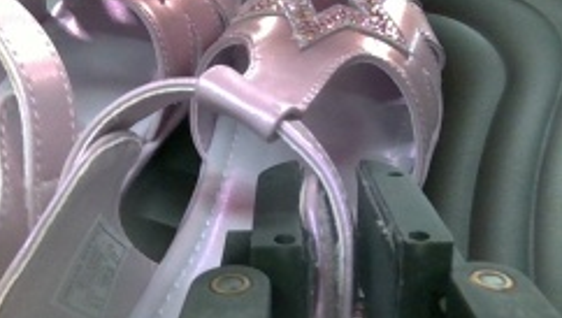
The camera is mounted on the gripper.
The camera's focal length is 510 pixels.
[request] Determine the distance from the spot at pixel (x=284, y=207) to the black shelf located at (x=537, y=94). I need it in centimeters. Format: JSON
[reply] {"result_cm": 13.8}
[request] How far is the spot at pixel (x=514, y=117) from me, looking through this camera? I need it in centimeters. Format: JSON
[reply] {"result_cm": 17.9}
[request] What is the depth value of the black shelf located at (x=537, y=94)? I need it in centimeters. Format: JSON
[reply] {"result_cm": 18.3}
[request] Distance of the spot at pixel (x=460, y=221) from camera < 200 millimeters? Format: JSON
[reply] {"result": true}
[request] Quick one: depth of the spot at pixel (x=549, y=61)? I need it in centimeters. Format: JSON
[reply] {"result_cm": 19.0}
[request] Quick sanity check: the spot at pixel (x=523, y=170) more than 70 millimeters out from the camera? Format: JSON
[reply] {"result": true}
